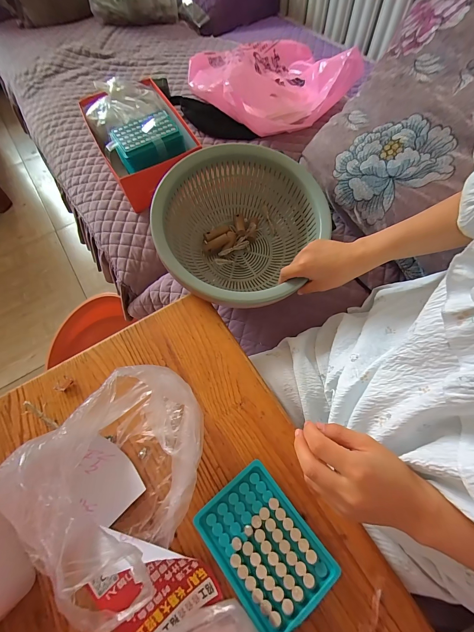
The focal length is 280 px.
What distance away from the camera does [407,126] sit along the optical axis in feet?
1.590

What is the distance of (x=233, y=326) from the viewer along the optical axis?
0.526 meters

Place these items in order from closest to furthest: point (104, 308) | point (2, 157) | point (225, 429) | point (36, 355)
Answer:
point (225, 429) → point (104, 308) → point (36, 355) → point (2, 157)

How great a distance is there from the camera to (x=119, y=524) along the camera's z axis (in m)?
0.317

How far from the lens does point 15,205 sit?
133.2 cm

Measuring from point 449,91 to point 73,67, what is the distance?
1.113m

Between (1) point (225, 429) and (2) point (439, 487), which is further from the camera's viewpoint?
(1) point (225, 429)

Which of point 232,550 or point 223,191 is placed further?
point 223,191

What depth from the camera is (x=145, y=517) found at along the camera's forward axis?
321mm

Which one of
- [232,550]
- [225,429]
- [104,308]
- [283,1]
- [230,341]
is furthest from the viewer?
[283,1]

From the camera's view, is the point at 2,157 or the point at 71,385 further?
the point at 2,157

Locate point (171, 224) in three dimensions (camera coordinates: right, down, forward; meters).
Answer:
(-0.113, -0.158, 0.482)

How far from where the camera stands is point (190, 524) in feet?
1.042

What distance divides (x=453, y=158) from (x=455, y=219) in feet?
0.522

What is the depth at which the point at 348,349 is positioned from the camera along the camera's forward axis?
404 mm

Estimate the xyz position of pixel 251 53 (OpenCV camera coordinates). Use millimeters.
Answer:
(46, -802, 851)

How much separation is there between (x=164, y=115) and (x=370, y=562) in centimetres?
80.8

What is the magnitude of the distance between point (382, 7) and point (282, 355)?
1.327m

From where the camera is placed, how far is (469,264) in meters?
0.217

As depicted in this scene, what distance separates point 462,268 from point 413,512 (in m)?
0.212

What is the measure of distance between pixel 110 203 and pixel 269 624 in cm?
76.9

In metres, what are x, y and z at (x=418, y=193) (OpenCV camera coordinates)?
(0.294, -0.198, 0.450)

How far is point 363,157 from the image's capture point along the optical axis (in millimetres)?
515
